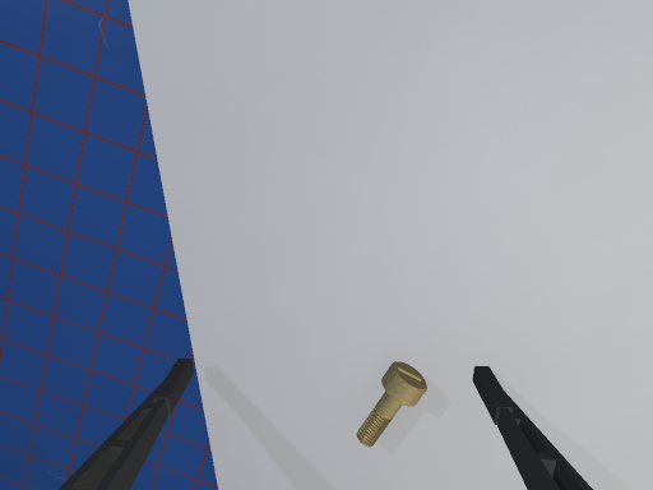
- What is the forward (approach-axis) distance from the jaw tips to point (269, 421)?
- 0.6 centimeters.
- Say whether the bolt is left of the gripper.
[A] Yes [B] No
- B
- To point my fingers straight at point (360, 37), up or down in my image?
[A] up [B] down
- A
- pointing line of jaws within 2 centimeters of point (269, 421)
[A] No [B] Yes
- A
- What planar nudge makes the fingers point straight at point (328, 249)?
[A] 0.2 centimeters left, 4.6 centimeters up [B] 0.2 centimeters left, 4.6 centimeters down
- A
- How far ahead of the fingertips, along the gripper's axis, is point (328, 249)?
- 0.6 centimeters.
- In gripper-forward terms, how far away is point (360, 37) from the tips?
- 0.7 centimeters.
